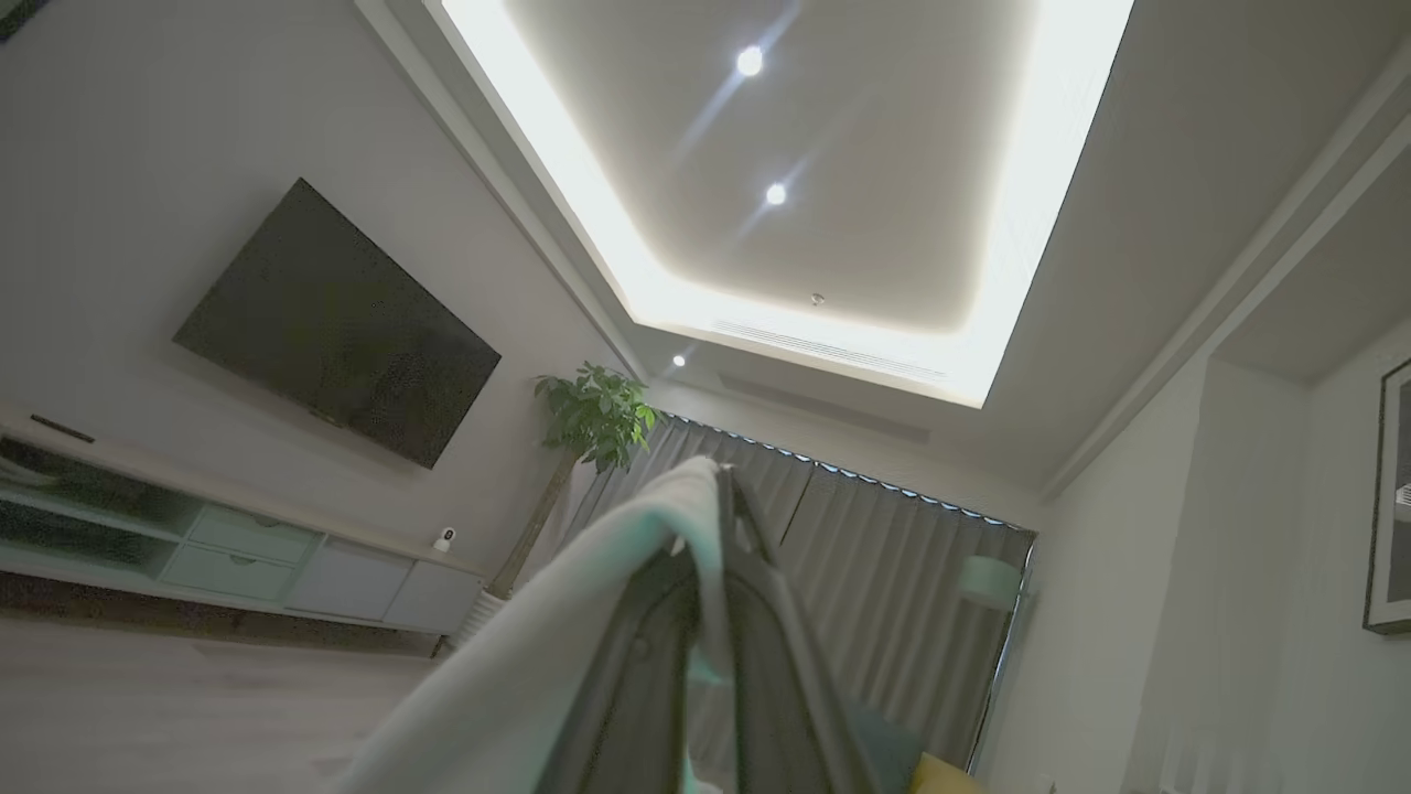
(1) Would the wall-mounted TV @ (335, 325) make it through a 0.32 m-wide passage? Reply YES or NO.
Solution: NO.
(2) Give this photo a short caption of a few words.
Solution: Gripper holding cloth in a living room
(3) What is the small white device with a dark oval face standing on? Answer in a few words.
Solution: The long low cabinet
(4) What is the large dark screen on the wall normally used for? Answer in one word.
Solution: Watching
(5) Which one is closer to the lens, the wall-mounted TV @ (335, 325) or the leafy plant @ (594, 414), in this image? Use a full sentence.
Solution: Of the wall-mounted TV @ (335, 325) and the leafy plant @ (594, 414), the camera is closer to the wall-mounted TV.
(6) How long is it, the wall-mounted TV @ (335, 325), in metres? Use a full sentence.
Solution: Measured end to end, the wall-mounted TV @ (335, 325) is approximately 1.18 m.
